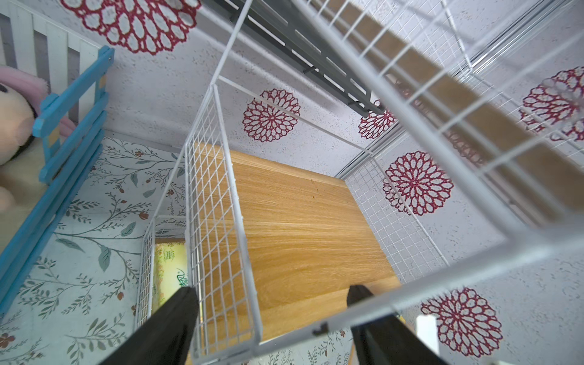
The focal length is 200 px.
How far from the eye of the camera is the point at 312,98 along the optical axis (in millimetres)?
569

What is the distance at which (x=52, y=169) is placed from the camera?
0.239 metres

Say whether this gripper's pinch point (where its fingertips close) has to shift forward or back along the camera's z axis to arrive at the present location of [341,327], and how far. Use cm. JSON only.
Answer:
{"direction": "back", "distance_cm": 3.4}

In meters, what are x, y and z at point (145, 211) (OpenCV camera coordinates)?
(-0.261, 0.057, 0.404)

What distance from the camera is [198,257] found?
6.30 inches

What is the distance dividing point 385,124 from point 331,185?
528 mm

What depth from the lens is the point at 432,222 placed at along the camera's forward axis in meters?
0.666

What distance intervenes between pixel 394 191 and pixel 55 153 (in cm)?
88.8

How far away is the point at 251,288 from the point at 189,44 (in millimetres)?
448

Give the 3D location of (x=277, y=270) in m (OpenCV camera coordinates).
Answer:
(0.000, 0.080, 0.193)

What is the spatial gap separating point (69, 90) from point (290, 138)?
1.690 feet

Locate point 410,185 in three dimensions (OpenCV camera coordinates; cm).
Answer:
(47.5, 1.5, 72.7)

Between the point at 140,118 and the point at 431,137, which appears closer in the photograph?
the point at 431,137

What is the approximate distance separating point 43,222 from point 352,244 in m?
0.411

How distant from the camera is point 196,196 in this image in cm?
18.5

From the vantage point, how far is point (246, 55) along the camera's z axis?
437 millimetres

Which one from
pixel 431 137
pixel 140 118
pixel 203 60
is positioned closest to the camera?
pixel 431 137

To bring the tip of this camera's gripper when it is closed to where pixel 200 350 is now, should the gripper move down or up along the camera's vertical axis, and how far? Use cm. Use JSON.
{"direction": "down", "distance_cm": 4.7}

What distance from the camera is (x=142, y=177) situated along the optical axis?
1.437 ft

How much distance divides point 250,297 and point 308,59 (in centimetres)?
37.6

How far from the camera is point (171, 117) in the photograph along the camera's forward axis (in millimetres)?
499

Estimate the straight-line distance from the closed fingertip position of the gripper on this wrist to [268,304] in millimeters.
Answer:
87

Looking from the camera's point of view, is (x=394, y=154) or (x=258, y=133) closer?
(x=258, y=133)

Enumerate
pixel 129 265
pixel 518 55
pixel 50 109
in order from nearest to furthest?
pixel 50 109, pixel 129 265, pixel 518 55

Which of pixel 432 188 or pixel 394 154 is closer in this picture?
pixel 432 188

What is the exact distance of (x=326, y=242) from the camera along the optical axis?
10.16 inches

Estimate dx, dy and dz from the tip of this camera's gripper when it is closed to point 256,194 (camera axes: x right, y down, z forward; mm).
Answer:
(-25, -36, 141)
